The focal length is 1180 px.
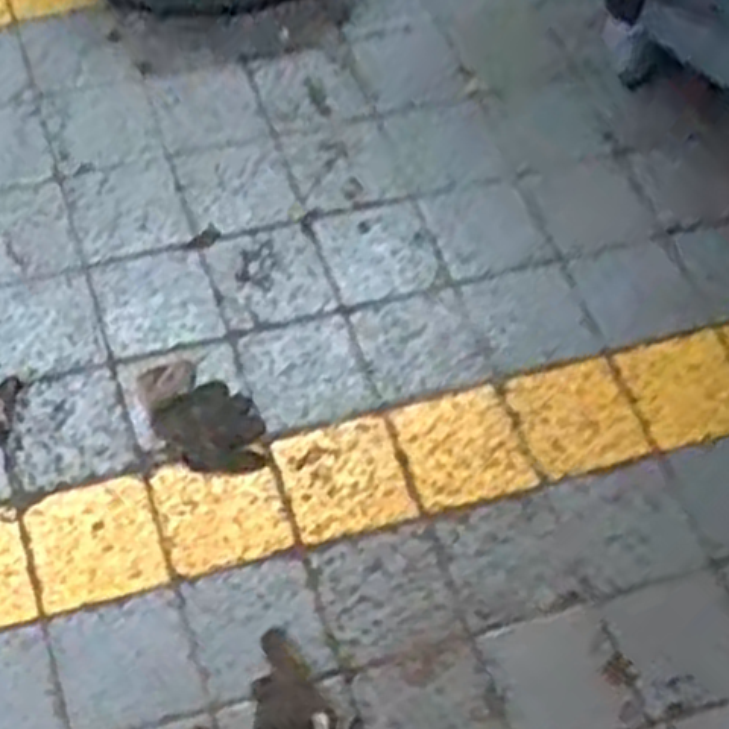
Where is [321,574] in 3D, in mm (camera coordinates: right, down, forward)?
(-50, 245, 1356)

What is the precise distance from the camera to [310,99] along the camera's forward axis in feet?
5.81

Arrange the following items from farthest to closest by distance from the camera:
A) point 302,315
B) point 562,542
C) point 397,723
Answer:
point 302,315 > point 562,542 > point 397,723

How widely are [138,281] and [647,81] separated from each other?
81.0cm

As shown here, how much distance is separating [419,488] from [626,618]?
0.938 ft

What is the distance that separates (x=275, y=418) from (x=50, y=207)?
451mm

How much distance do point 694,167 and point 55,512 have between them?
1030mm

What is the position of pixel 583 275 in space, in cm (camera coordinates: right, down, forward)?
(30.2, -12.1, 167.9)

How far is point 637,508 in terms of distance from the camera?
1453mm

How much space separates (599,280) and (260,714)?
78.2cm

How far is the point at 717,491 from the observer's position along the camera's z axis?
1.46 m

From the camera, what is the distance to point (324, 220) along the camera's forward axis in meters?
1.66

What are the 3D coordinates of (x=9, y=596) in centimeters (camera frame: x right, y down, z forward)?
(-40.8, 26.5, 131.4)

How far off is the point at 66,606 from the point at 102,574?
5.6 centimetres

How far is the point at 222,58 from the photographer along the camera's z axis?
1.86 metres

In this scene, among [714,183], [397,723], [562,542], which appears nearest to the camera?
[397,723]

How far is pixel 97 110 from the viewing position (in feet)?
5.63

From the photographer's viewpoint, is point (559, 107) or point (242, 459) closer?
point (242, 459)

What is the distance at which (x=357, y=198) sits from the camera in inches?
66.52

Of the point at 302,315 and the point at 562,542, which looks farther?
the point at 302,315

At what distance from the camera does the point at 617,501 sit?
145.4 cm

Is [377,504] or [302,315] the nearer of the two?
[377,504]

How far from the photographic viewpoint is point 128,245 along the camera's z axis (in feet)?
5.31
